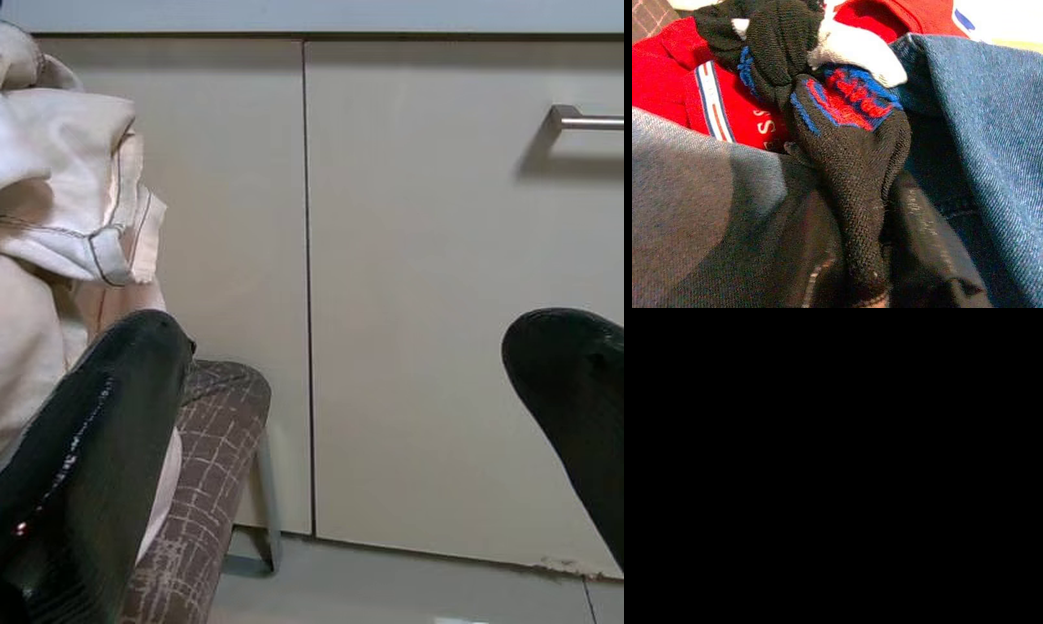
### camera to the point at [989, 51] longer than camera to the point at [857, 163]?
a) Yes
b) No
a

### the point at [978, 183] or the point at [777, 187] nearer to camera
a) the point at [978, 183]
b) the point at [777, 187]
a

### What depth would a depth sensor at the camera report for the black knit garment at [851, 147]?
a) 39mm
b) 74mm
b

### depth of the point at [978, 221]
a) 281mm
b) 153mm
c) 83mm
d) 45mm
c

